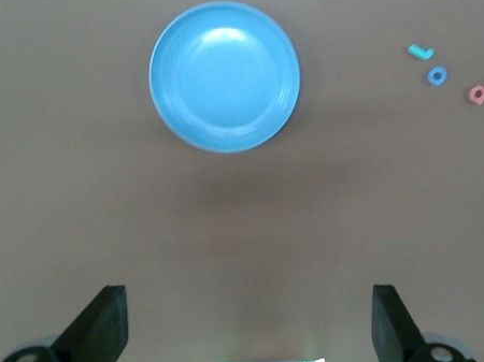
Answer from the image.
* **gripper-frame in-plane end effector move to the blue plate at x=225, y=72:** 61 mm to the left / 114 mm up
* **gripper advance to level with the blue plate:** 413 mm
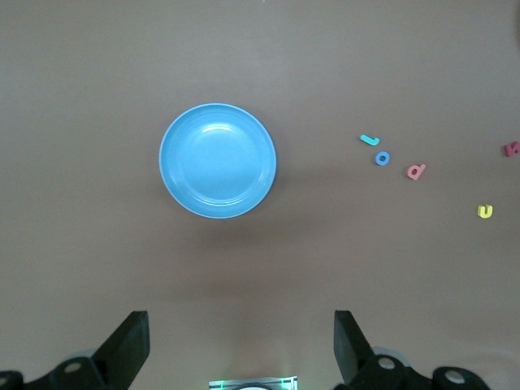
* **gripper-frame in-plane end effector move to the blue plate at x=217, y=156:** 69 mm to the left / 102 mm up
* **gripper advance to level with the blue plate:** 397 mm
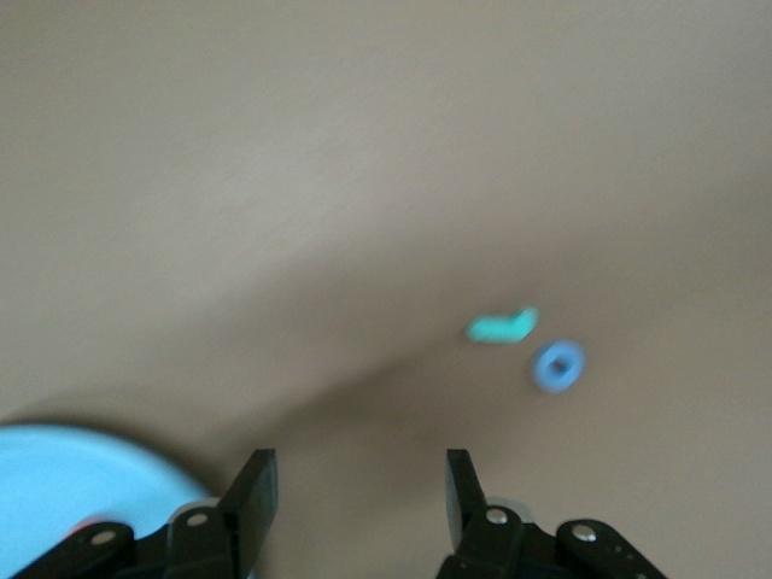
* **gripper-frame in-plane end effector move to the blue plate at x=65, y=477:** 149 mm to the left / 33 mm down
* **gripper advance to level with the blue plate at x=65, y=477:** 61 mm
